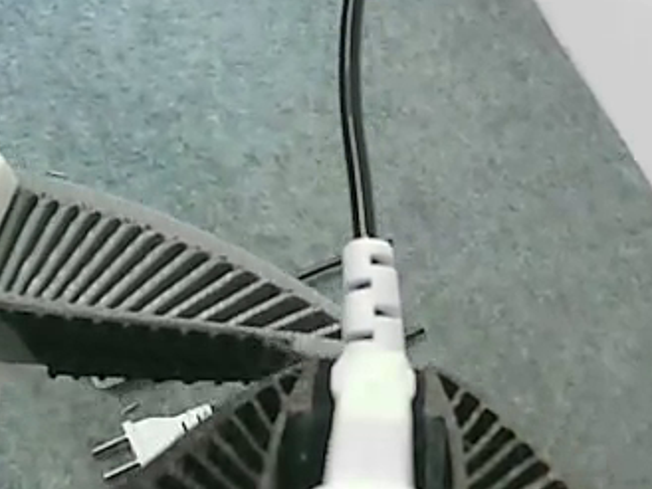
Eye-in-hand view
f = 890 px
Q1. How far does the white two-prong plug @ x=365, y=430 lie from the point of view of this shot? Reply in plain English.
A1. The distance between the camera and the white two-prong plug @ x=365, y=430 comes out to 4.8 in.

Q2. Estimate the distance between the camera and the surface at x=423, y=16. Reply in plain English.
A2. In camera coordinates, the surface at x=423, y=16 has a depth of 25.9 in.

Q3. in the picture how much farther away the surface at x=278, y=157 is than the surface at x=50, y=216
Reply in plain English.
A3. The additional distance from the camera to the surface at x=278, y=157, beyond the surface at x=50, y=216, is 15.5 in.

Q4. Guess how far the surface at x=102, y=0 is from the lens. Reply in plain English.
A4. From the viewpoint of this photo, the surface at x=102, y=0 is 22.5 in away.

Q5. Let me know the depth of the surface at x=284, y=216. Reply in plain English.
A5. Measured from the camera, the surface at x=284, y=216 is 20.3 in away.

Q6. depth from camera for the surface at x=189, y=260
Reply in plain English.
A6. The distance between the camera and the surface at x=189, y=260 comes out to 5.7 in.

